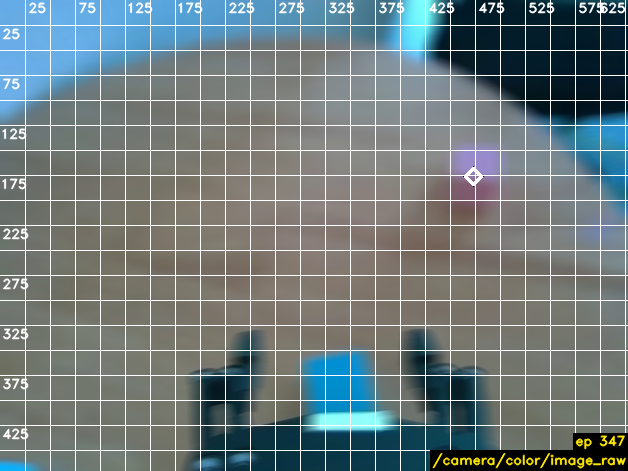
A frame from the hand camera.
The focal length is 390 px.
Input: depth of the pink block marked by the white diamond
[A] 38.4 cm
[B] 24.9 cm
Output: [B] 24.9 cm
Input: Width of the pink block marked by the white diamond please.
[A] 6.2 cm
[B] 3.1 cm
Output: [B] 3.1 cm
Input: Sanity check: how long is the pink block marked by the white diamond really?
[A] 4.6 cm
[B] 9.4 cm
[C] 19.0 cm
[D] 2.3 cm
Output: [A] 4.6 cm
